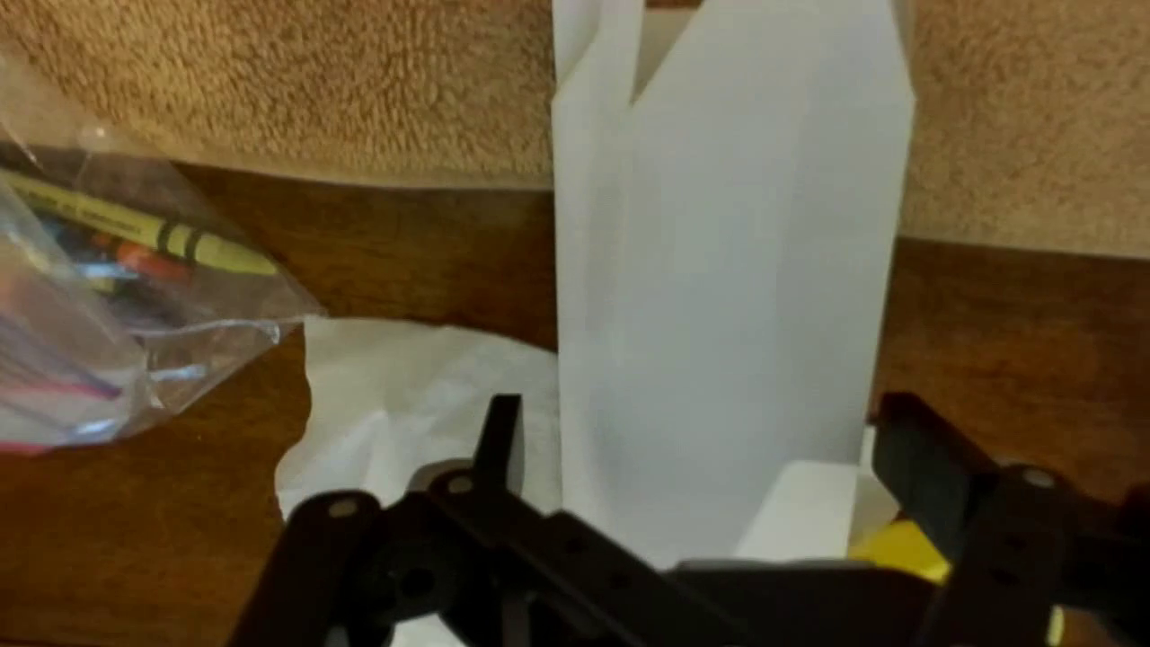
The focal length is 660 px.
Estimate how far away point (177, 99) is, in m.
0.158
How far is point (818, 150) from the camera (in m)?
0.139
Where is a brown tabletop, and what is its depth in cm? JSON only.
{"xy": [432, 256], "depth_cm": 17.8}
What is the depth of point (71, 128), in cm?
16.0
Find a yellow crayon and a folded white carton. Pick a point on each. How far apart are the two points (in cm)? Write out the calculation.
Yellow crayon: pixel (125, 220), depth ≈ 16.8 cm
Folded white carton: pixel (727, 270), depth ≈ 15.1 cm
Offset across the image ≈ 15.0 cm
Depth offset = 16.8 - 15.1 = 1.7 cm
Distance = √(offset across the image² + depth offset²) = √(15.0² + 1.7²) = 15.1 cm
